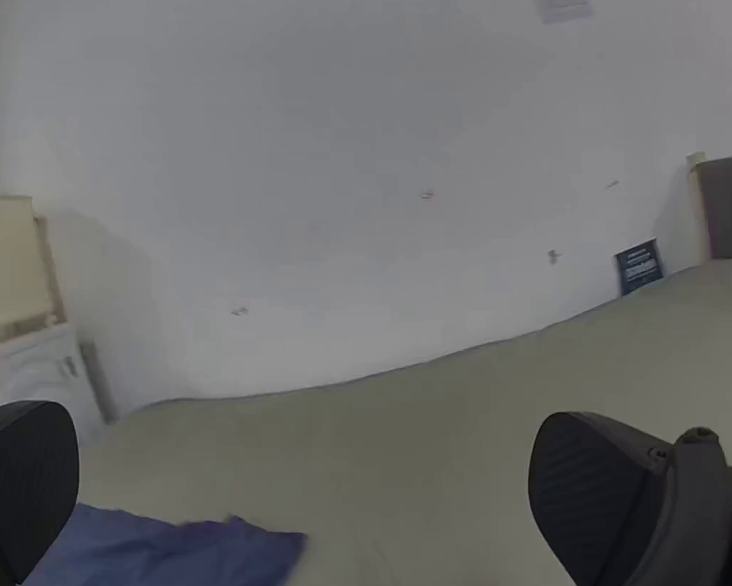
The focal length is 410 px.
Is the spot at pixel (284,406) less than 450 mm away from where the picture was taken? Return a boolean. false
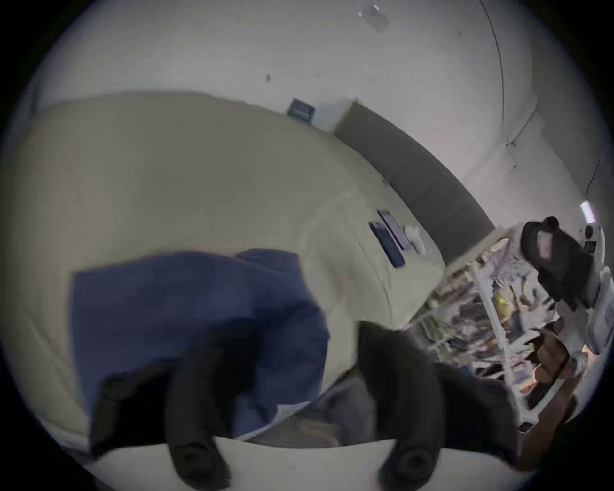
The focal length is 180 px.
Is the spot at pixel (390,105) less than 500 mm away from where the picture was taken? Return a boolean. false
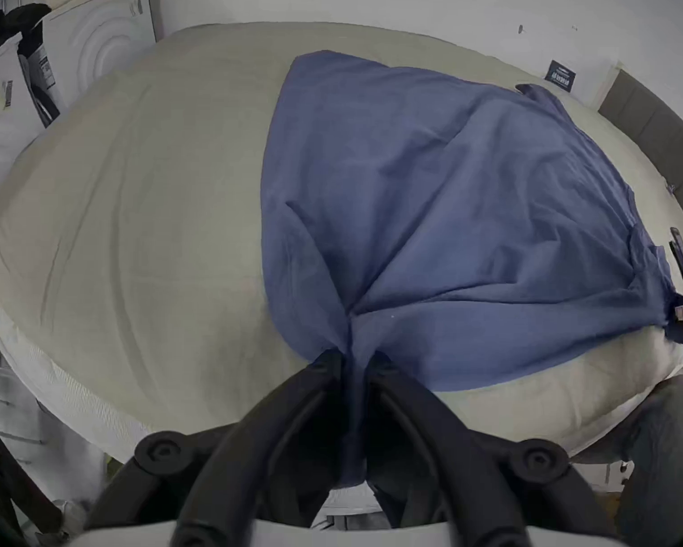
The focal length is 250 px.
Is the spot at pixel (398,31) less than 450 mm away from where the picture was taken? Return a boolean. false
